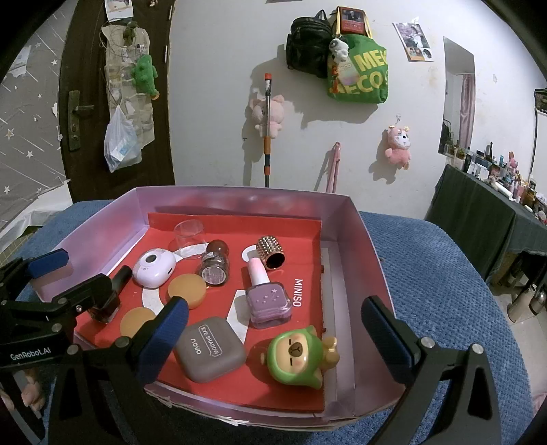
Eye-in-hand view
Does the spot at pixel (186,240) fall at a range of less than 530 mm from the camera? Yes
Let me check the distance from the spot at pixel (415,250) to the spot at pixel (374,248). 179 mm
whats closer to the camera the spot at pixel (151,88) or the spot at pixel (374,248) The spot at pixel (374,248)
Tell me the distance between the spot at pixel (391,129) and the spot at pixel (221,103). 987 mm
